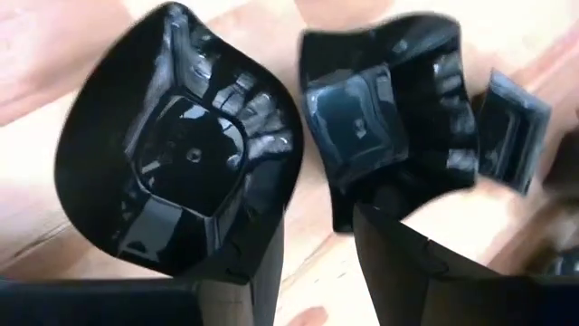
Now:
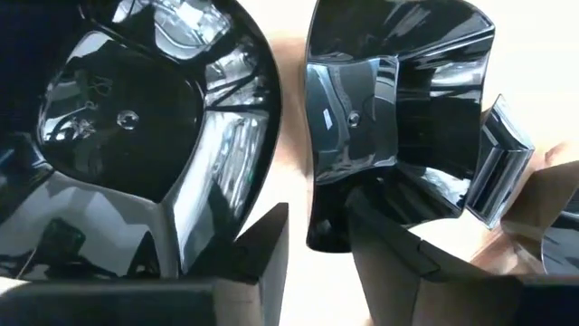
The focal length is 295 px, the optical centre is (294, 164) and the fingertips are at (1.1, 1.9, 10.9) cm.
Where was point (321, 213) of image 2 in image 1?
[339, 204]
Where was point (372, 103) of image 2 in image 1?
[372, 108]
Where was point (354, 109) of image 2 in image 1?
[357, 116]
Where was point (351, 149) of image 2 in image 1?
[362, 150]
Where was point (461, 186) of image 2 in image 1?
[470, 161]
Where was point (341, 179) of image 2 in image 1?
[356, 177]
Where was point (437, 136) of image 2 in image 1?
[438, 122]
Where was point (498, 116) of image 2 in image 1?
[498, 89]
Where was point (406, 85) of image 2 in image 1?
[400, 85]
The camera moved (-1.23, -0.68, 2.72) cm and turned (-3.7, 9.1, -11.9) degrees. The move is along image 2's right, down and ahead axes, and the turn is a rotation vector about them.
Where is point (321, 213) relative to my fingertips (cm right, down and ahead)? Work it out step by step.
Same point in image 1: (339, 204)
Lens distortion: small
Corrected for the turn = (339, 204) rotated by (3.7, -9.1, 11.9) degrees = (285, 188)
Parallax in x = 285 − 321 = -36 px
Pixels from centre = 285 − 294 = -9 px
Depth = (focal length × move right − pixels from centre × move ahead) / parallax = (295 × (-1.23) − (-9) × 2.72) / (-36) = (-362.85 − (-24.48)) / (-36) = -338.37 / (-36) = 9.4 cm
Right of the camera = (x − centre x) × depth / focal length = (321 − 294) × 9.4 / 295 = 0.9 cm
Down from the camera = (y − centre y) × depth / focal length = (213 − 164) × 9.4 / 295 = 1.6 cm
Offset = (right, down, depth) − fingertips = (0.9, 1.6, 9.4) − (1.1, 1.9, 10.9) = (-0.2, -0.3, -1.5) cm
If I closed now, would that point be between the fingertips? yes
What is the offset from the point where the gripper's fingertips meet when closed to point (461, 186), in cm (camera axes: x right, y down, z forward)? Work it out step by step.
Same point in image 1: (470, 161)
Lens distortion: small
Corrected for the turn = (470, 161) rotated by (3.7, -9.1, 11.9) degrees = (411, 172)
Parallax in x = 411 − 461 = -50 px
Pixels from centre = 411 − 294 = 117 px
Depth = (focal length × move right − pixels from centre × move ahead) / parallax = (295 × (-1.23) − 117 × 2.72) / (-50) = (-362.85 − 318.24) / (-50) = -681.09 / (-50) = 13.6 cm
Right of the camera = (x − centre x) × depth / focal length = (461 − 294) × 13.6 / 295 = 7.7 cm
Down from the camera = (y − centre y) × depth / focal length = (186 − 164) × 13.6 / 295 = 1.0 cm
Offset = (right, down, depth) − fingertips = (7.7, 1.0, 13.6) − (1.1, 1.9, 10.9) = (6.6, -0.9, 2.7) cm
If I closed now, would that point be between the fingertips? no
